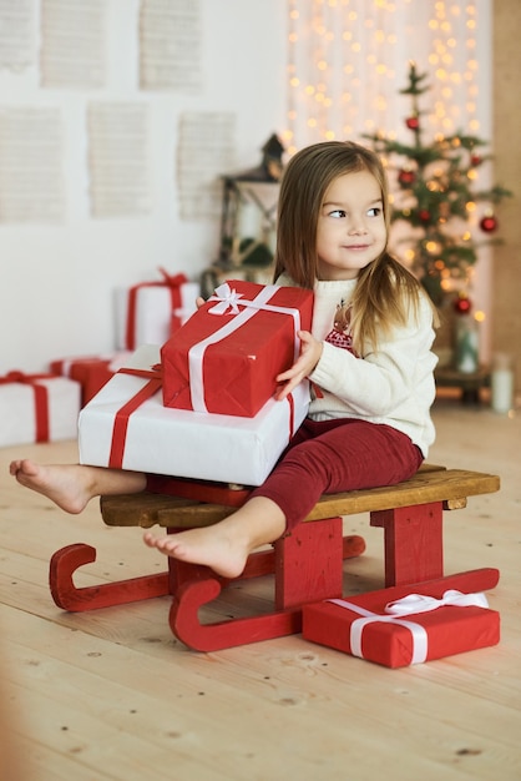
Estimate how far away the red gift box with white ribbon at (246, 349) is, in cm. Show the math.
Edge pixels: (160, 351), (298, 350)
Physical size ≈ 22.5 cm
Size in the image = √((298 - 160)² + (351 - 350)²) = 138 px
Focal length ≈ 1240 px
Distance = focal length · physical size / size in the image = 1240 · 22.5 / 138 = 202.2 cm
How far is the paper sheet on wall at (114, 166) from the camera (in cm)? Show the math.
Edge pixels: (116, 101), (119, 216)
Physical size ≈ 40.1 cm
Size in the image = √((119 - 116)² + (216 - 101)²) = 115 px
Distance = focal length · physical size / size in the image = 1240 · 40.1 / 115 = 432.4 cm
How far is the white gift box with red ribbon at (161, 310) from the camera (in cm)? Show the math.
Edge pixels: (113, 309), (195, 309)
Physical size ≈ 28.1 cm
Size in the image = 195 - 113 = 82 px
Distance = focal length · physical size / size in the image = 1240 · 28.1 / 82 = 424.9 cm
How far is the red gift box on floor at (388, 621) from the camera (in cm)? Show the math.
Edge pixels: (303, 638), (488, 602)
Physical size ≈ 29.0 cm
Size in the image = √((488 - 303)² + (638 - 602)²) = 188 px
Distance = focal length · physical size / size in the image = 1240 · 29.0 / 188 = 191.3 cm
